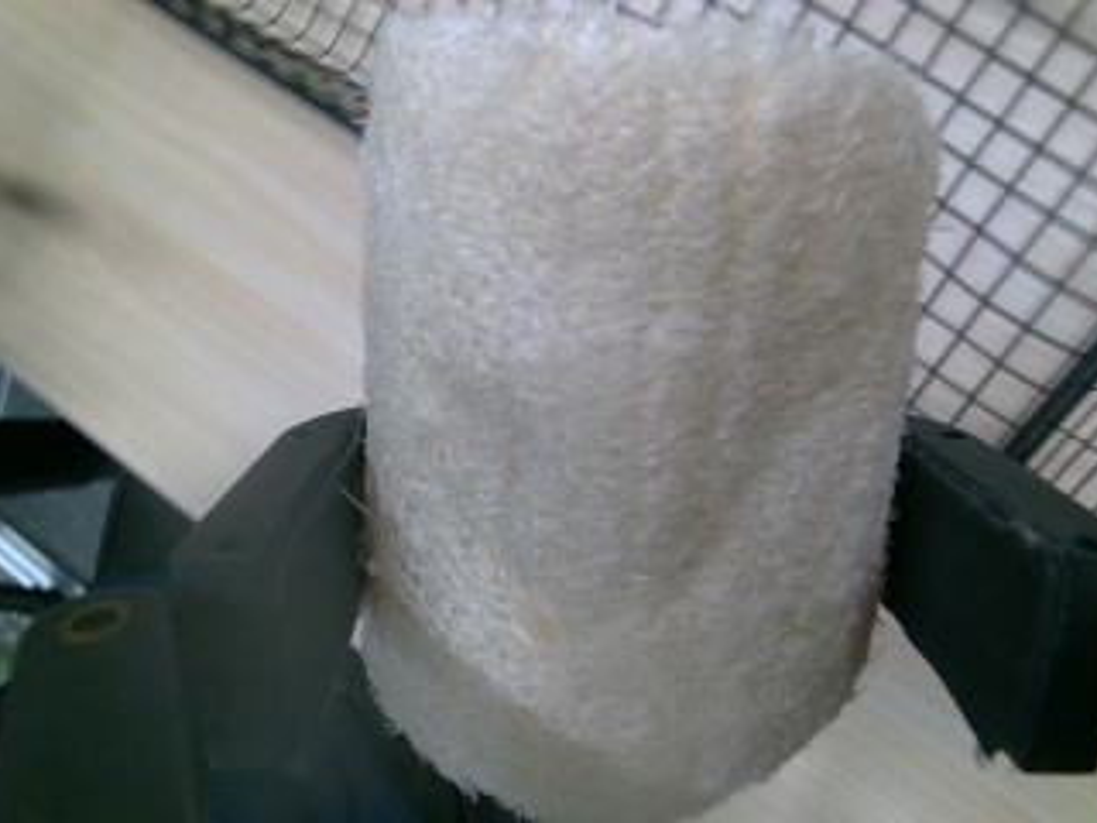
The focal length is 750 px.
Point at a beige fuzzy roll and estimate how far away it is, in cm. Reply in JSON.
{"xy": [649, 190], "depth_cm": 5.9}
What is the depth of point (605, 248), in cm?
6.1
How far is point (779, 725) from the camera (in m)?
0.081
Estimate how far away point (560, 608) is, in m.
0.073
